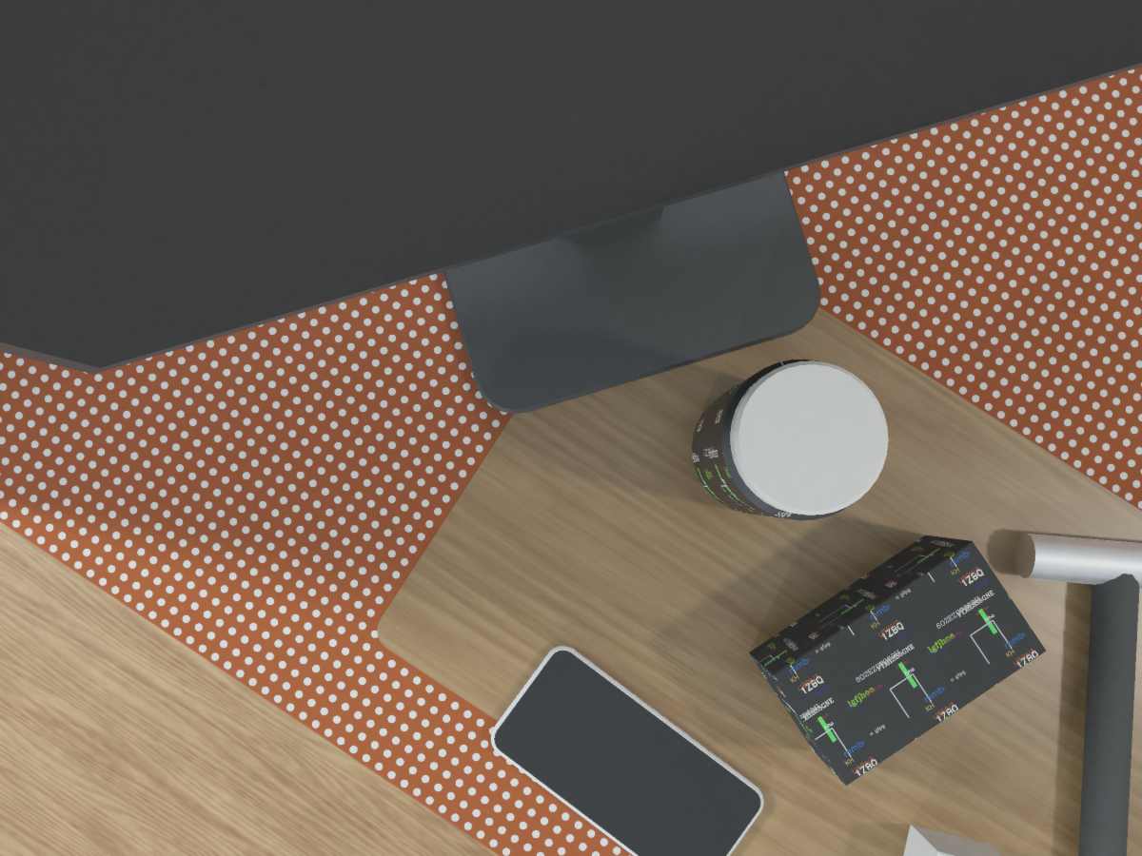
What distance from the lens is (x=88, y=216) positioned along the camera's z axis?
34.0 centimetres

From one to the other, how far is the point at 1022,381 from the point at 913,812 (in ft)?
0.892

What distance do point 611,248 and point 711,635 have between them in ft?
0.803

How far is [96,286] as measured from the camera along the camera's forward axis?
0.412 metres

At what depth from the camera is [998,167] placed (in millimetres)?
638

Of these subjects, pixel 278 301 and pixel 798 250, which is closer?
pixel 278 301

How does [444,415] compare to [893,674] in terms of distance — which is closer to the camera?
[893,674]

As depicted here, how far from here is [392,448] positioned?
0.627 m

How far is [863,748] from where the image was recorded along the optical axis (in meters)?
0.542

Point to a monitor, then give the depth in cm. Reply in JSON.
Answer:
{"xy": [471, 157], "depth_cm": 39.2}

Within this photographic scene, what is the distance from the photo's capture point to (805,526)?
0.624 m

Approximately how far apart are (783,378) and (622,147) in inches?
5.22

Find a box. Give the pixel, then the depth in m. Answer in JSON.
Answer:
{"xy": [896, 653], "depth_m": 0.545}

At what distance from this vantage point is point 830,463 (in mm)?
478

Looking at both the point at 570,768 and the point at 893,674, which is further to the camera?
the point at 570,768

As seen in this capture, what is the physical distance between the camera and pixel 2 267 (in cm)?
36.2

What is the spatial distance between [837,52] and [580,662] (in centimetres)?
37.2

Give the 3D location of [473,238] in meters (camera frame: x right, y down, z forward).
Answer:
(-0.049, -0.095, 0.505)

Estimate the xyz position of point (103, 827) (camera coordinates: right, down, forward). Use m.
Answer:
(-0.621, 0.531, 1.347)
